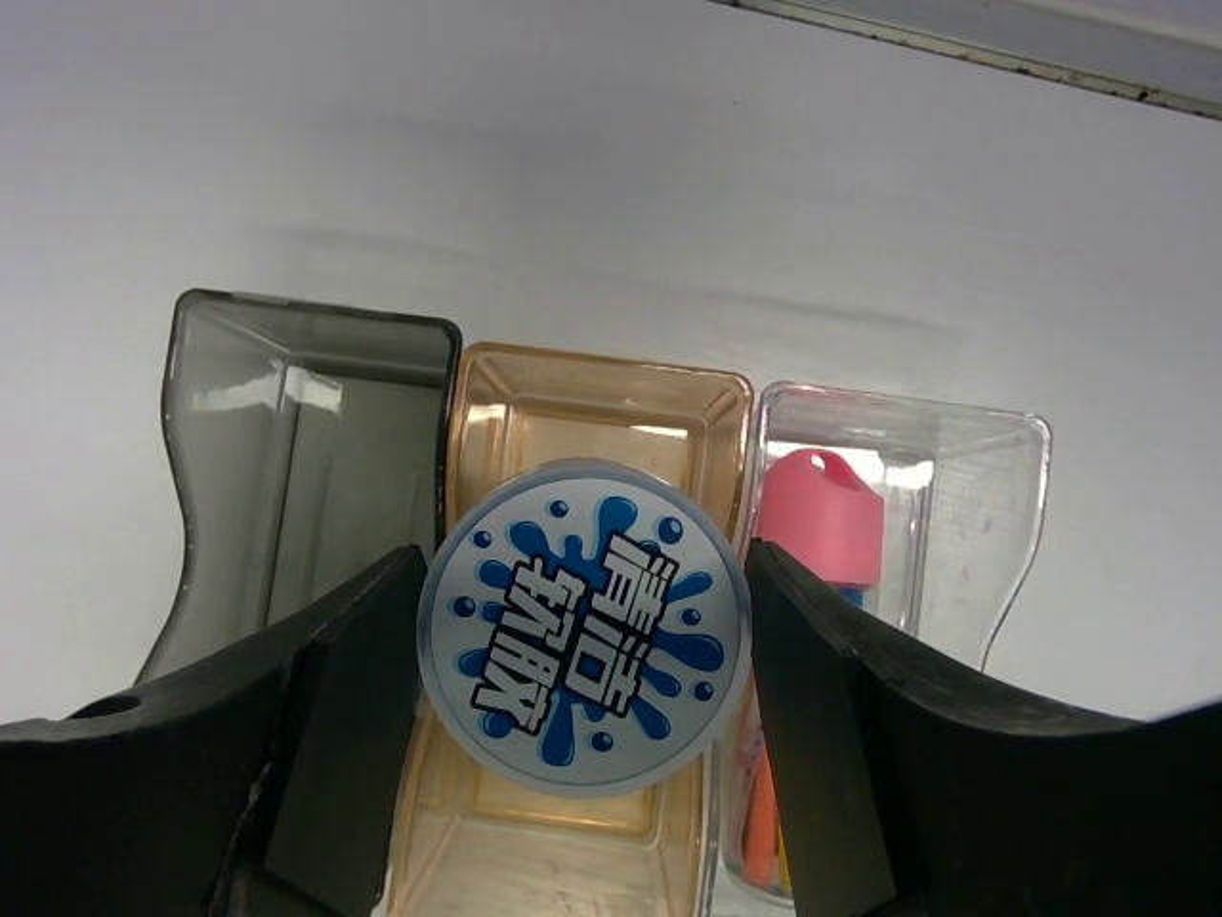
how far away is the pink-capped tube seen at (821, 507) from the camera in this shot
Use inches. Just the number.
8.9
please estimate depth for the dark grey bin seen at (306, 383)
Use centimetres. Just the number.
27.0
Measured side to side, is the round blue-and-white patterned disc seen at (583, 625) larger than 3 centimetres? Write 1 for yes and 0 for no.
1
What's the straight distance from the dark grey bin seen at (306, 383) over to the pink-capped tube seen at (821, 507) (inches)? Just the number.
7.2
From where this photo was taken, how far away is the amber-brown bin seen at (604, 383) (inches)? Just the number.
8.5
